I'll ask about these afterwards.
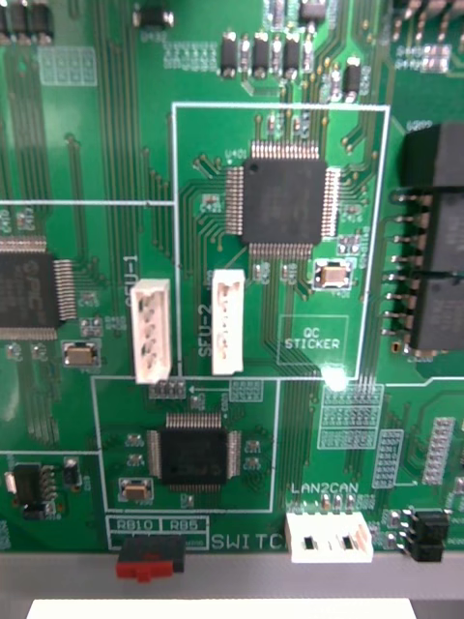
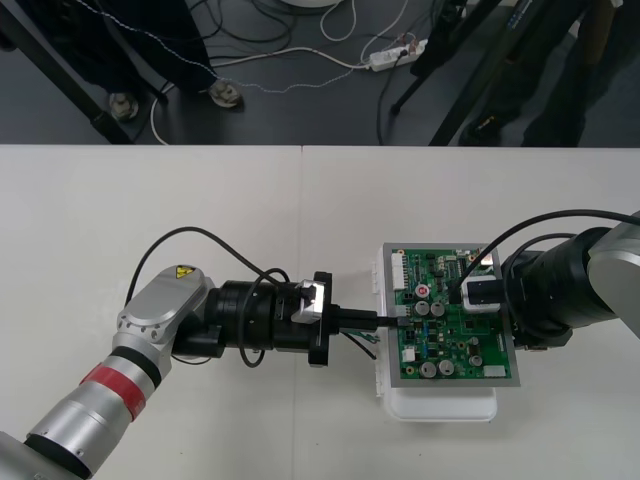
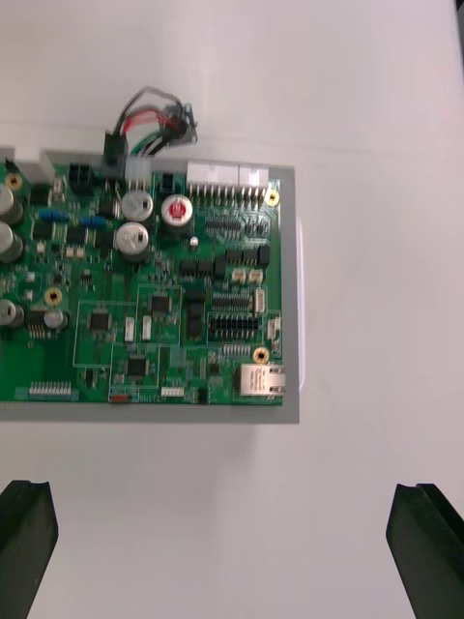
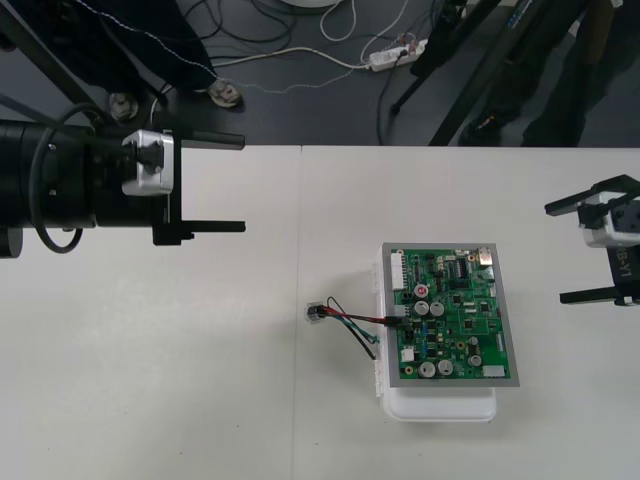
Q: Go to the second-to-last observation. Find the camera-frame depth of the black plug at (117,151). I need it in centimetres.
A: Approximately 22.2 cm.
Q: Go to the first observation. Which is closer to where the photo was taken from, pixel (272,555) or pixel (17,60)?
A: Pixel (17,60).
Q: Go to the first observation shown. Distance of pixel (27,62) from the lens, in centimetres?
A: Approximately 4.2 cm.
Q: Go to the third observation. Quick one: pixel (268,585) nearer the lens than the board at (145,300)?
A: No.
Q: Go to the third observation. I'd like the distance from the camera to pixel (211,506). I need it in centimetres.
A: Approximately 34.2 cm.
